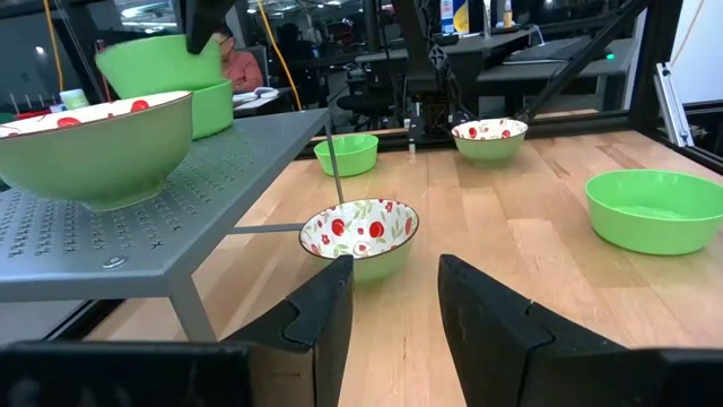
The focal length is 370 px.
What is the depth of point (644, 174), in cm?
41.1
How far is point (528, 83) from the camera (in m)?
1.01
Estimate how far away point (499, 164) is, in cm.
61.3
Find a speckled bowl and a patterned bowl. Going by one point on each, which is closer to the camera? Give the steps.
Speckled bowl: pixel (480, 141), depth: about 56.6 cm
Patterned bowl: pixel (365, 227), depth: about 42.7 cm
Depths: 42.7 < 56.6
Closer to the camera: patterned bowl
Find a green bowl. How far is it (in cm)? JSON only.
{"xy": [656, 208], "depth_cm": 40.9}
